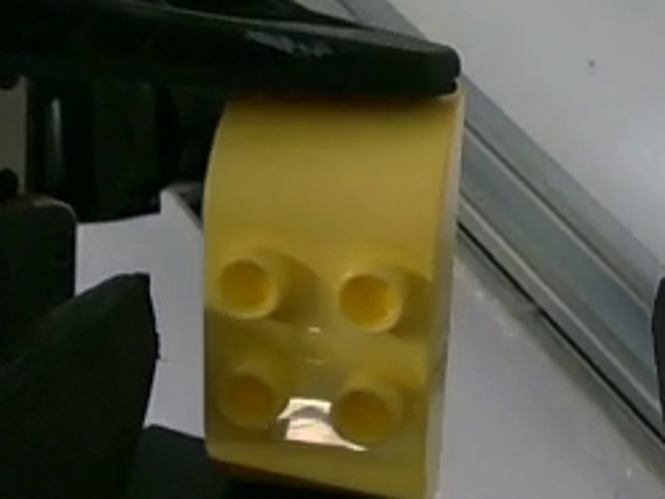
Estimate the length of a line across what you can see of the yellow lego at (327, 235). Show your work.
Actual size ≈ 5.4 cm
Endpoints: (311, 482), (337, 102)
Size in pixels = √((337 − 311)² + (482 − 102)²) = 381 px
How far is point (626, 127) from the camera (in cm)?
43.9
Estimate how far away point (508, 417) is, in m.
0.487
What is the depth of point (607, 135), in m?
0.446
